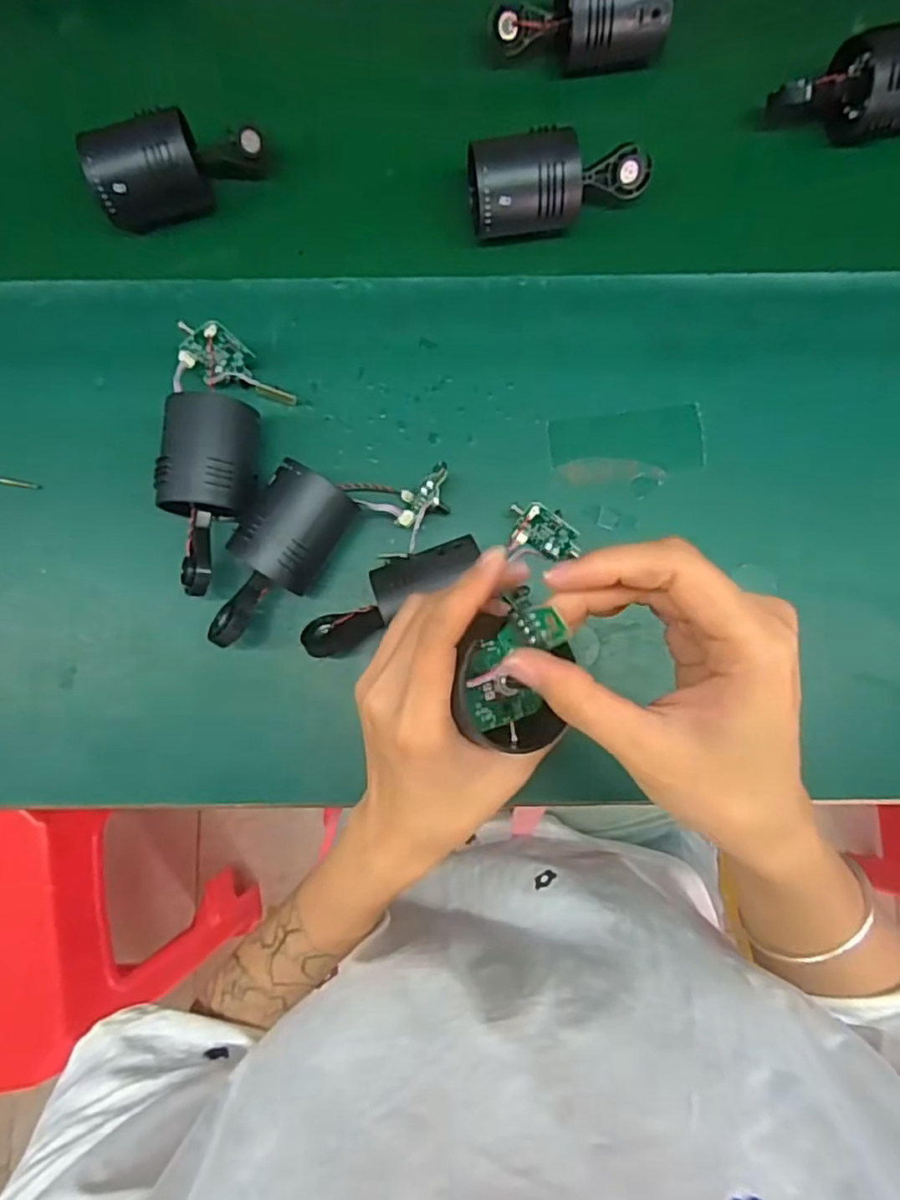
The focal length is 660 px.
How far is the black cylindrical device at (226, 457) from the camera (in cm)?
40.5
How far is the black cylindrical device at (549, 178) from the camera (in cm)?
42.2
